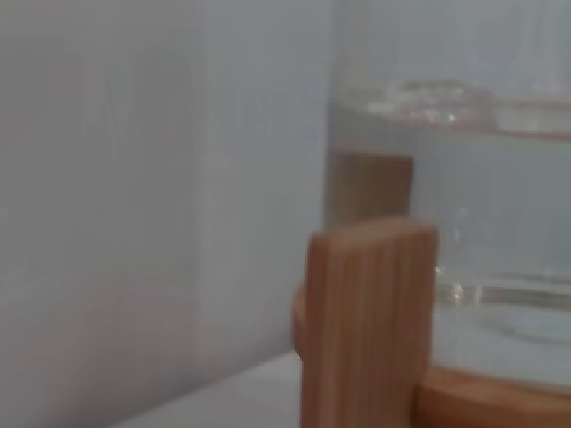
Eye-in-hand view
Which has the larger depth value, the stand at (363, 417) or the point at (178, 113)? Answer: The point at (178, 113)
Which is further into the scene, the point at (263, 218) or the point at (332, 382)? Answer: The point at (263, 218)
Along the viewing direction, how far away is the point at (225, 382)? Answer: Approx. 502 millimetres
